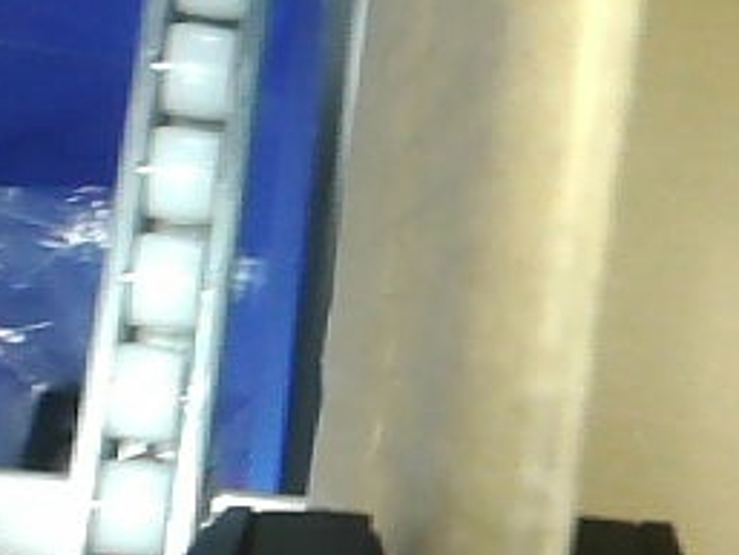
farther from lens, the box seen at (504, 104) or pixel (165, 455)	pixel (165, 455)
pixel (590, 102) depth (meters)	0.092
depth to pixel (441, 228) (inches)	4.4
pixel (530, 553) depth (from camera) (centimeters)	9.1
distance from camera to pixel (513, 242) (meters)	0.094
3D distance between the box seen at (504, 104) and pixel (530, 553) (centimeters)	3.0
